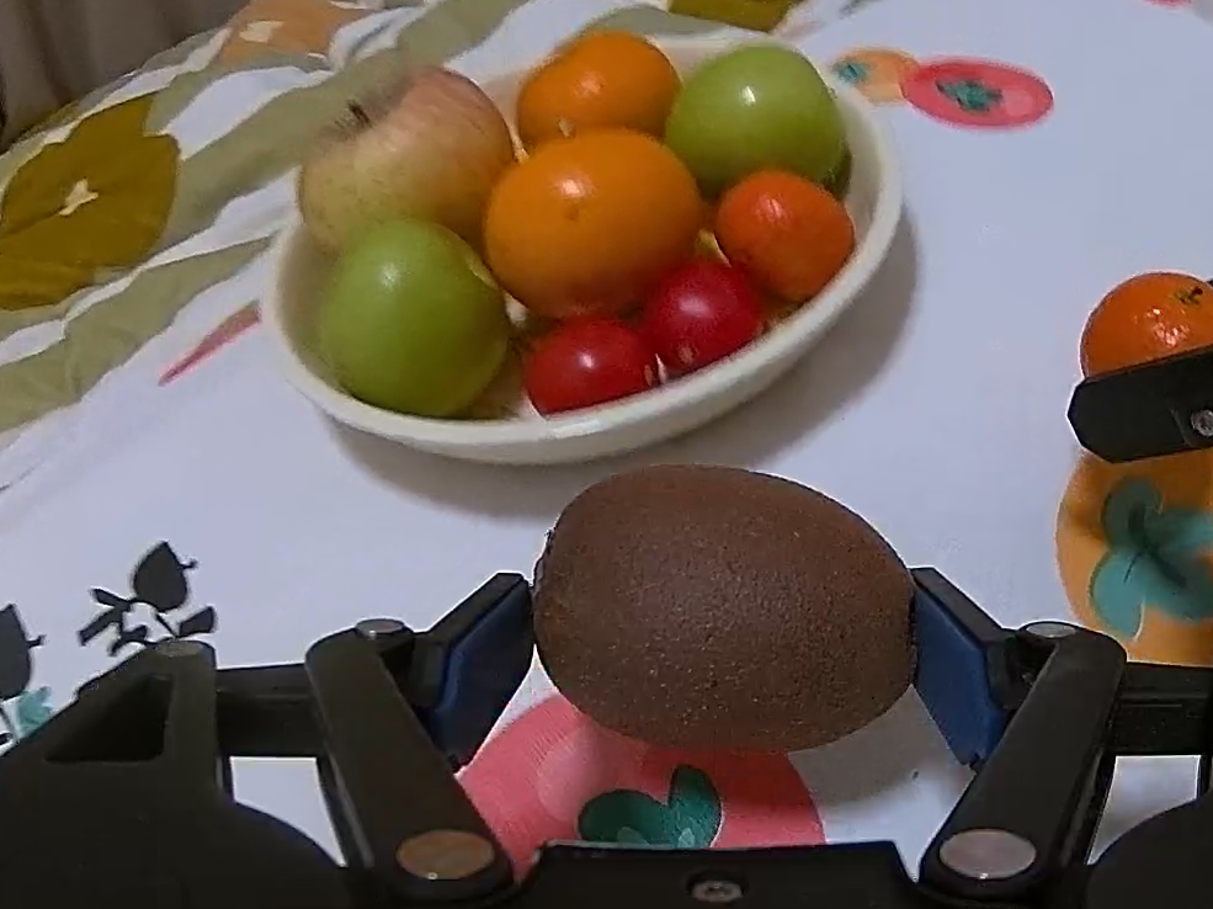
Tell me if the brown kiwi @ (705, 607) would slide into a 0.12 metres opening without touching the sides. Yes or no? Yes
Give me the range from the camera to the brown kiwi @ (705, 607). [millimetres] 129 millimetres
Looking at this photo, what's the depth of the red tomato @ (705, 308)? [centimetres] 23.4 centimetres
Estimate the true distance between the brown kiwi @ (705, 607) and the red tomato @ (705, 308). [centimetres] 11.6 centimetres
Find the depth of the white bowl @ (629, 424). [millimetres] 207 millimetres
